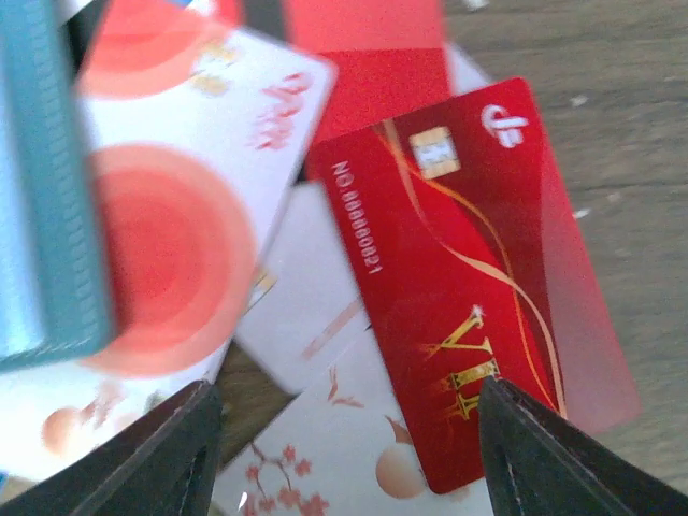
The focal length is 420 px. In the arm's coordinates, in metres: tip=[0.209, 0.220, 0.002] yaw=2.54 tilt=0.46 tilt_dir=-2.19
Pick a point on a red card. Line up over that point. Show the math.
Red card: pixel (447, 192)
Going straight down, the gripper lands at: (348, 409)
Offset right in the image ≈ 0.021 m
Offset up in the image ≈ 0.049 m
Image right, in the arm's axes = (cos(yaw), sin(yaw)) = (cos(2.54), sin(2.54)) = (-0.824, 0.566)
Image up, in the arm's axes = (-sin(yaw), cos(yaw)) = (-0.566, -0.824)
Move = offset right × image right + offset up × image up = 0.021 × (-0.824, 0.566) + 0.049 × (-0.566, -0.824) = (-0.045, -0.028) m
New position = tip + move = (0.209, 0.220) + (-0.045, -0.028) = (0.164, 0.192) m
Distance to move = √((-0.045)² + (-0.028)²) = 0.053 m
Already lined up (within 0.02 m)? 0.053 ≥ 0.02, so no
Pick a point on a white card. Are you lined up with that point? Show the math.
White card: pixel (335, 456)
Going straight down, the gripper lands at: (348, 409)
Offset right in the image ≈ -0.004 m
Offset up in the image ≈ -0.009 m
Image right, in the arm's axes = (cos(yaw), sin(yaw)) = (cos(2.54), sin(2.54)) = (-0.824, 0.566)
Image up, in the arm's axes = (-sin(yaw), cos(yaw)) = (-0.566, -0.824)
Move = offset right × image right + offset up × image up = -0.004 × (-0.824, 0.566) + (-0.009) × (-0.566, -0.824) = (0.008, 0.005) m
New position = tip + move = (0.209, 0.220) + (0.008, 0.005) = (0.217, 0.225) m
Distance to move = √(0.008² + 0.005²) = 0.009 m
Lined up (within 0.02 m)? 0.009 < 0.02, so yes
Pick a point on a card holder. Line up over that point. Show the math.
Card holder: pixel (56, 309)
Going straight down, the gripper lands at: (348, 409)
Offset right in the image ≈ -0.062 m
Offset up in the image ≈ 0.023 m
Image right, in the arm's axes = (cos(yaw), sin(yaw)) = (cos(2.54), sin(2.54)) = (-0.824, 0.566)
Image up, in the arm's axes = (-sin(yaw), cos(yaw)) = (-0.566, -0.824)
Move = offset right × image right + offset up × image up = -0.062 × (-0.824, 0.566) + 0.023 × (-0.566, -0.824) = (0.038, -0.054) m
New position = tip + move = (0.209, 0.220) + (0.038, -0.054) = (0.247, 0.166) m
Distance to move = √(0.038² + (-0.054)²) = 0.066 m
Already lined up (within 0.02 m)? 0.066 ≥ 0.02, so no
